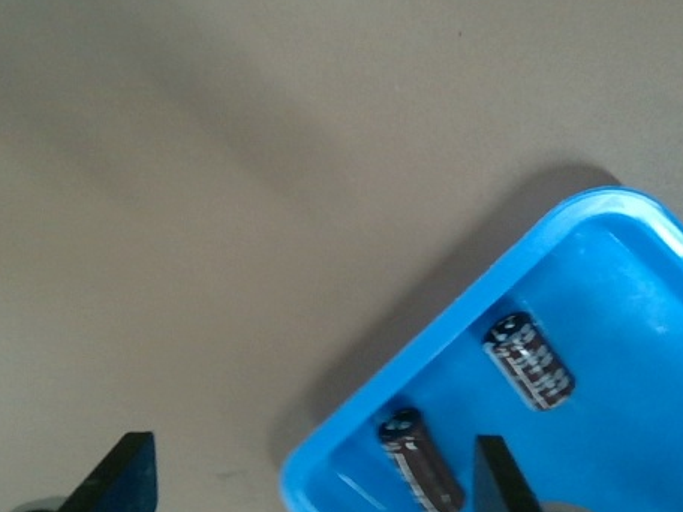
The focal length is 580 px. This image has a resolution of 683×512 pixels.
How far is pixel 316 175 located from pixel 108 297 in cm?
14.8

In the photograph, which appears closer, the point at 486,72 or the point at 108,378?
the point at 486,72

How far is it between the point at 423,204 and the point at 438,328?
0.218 ft

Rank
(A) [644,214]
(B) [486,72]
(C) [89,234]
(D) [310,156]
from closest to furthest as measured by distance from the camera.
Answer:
1. (A) [644,214]
2. (B) [486,72]
3. (D) [310,156]
4. (C) [89,234]

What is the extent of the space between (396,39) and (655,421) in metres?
0.256

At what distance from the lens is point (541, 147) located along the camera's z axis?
29.3 centimetres

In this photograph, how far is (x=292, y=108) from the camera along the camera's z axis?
30.2 cm

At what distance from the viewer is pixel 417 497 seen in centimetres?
33.1

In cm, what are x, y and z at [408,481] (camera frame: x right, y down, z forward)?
(3.8, 12.8, 32.9)

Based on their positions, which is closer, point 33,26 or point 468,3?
point 468,3

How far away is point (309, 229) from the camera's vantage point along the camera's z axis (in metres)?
0.321

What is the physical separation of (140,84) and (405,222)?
15.9cm

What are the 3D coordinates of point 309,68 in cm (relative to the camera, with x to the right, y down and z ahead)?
(-1.6, -9.6, 29.5)

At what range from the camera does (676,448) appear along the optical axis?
331mm

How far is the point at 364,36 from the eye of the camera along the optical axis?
0.941 feet

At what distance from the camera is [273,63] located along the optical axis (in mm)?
296

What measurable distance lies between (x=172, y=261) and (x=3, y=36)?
0.487 ft

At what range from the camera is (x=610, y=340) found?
1.040ft

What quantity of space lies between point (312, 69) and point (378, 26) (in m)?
0.039

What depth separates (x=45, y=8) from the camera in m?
0.301

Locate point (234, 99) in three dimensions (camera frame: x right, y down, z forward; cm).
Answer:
(-5.6, -8.2, 30.4)

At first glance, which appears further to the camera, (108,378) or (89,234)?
(108,378)

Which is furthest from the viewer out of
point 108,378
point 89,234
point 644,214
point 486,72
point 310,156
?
point 108,378
